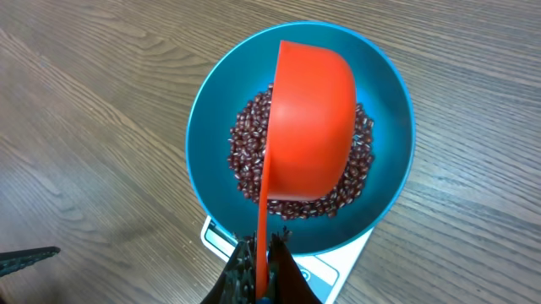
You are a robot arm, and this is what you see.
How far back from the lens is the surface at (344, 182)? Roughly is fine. Roughly 225 mm.
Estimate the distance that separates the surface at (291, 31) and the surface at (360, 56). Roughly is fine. About 55 mm, straight-line.
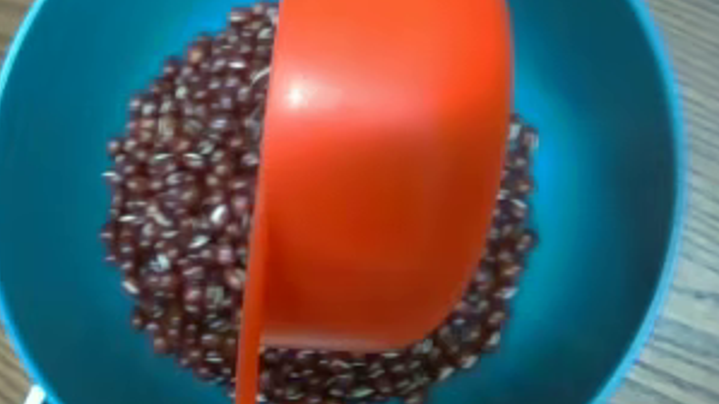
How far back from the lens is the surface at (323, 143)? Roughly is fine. Roughly 99 mm.
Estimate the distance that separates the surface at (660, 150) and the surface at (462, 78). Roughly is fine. About 89 mm, straight-line.
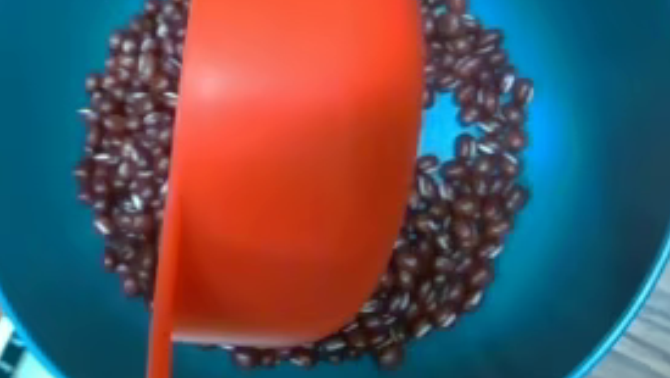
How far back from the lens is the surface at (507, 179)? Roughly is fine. Roughly 229 mm.
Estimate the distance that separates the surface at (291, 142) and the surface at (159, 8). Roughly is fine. About 147 mm, straight-line.
